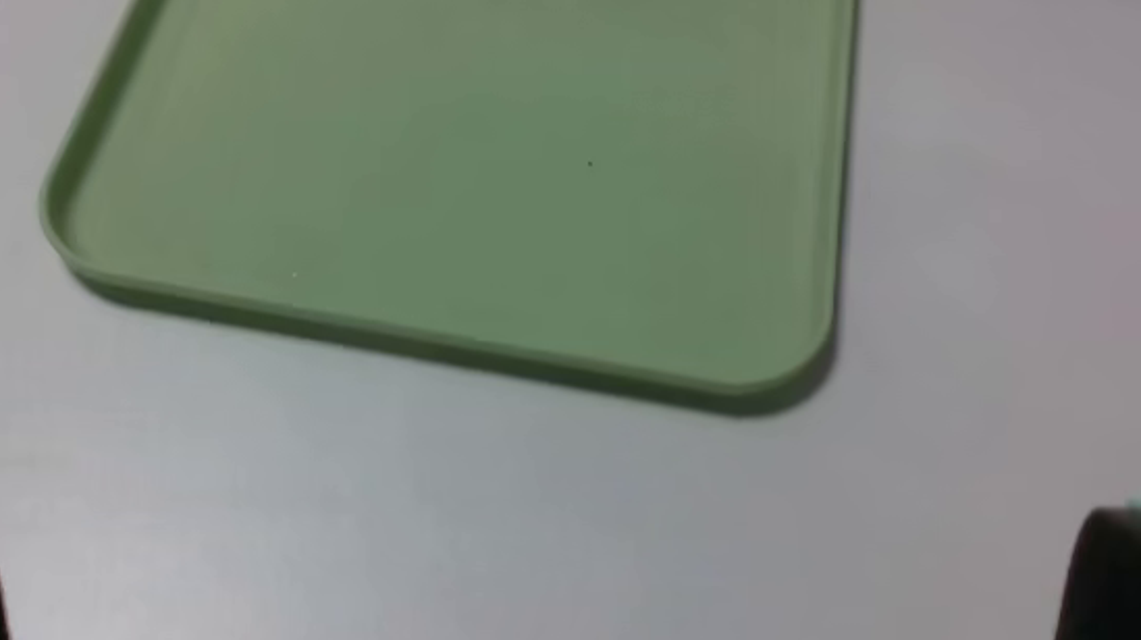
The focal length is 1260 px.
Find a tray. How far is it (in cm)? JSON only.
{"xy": [497, 98], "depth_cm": 44.1}
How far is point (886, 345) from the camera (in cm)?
39.0
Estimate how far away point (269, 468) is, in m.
0.365
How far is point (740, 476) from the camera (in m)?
0.365
